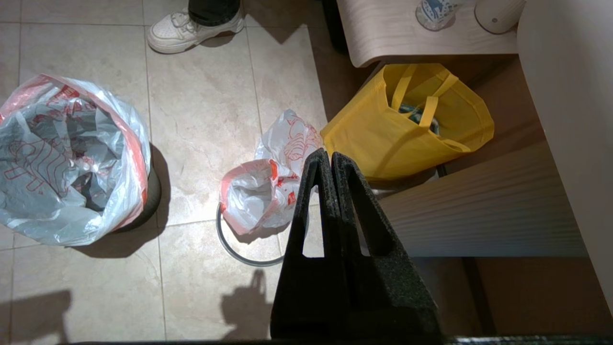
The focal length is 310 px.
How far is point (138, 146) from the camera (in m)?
0.554
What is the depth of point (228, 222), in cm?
83.9
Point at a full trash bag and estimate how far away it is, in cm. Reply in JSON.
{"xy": [258, 191], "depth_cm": 76.7}
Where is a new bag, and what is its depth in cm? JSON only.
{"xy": [62, 157], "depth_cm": 64.2}
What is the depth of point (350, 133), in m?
0.770
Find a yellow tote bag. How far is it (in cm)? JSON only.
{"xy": [407, 124], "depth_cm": 62.5}
